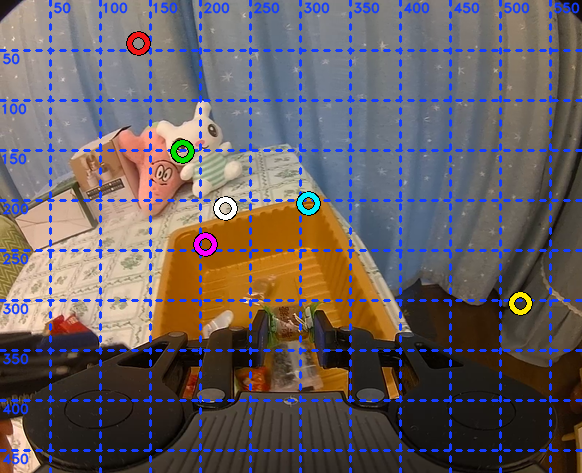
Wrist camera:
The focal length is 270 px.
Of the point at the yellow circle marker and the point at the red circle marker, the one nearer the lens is the point at the red circle marker.
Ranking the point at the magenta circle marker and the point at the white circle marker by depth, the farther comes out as the point at the white circle marker.
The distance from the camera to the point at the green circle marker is 0.474 metres.
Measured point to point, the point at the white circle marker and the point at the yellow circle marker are 1.150 metres apart.
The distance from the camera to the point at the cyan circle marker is 0.349 metres.
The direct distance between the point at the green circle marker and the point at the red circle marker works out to 0.454 metres.
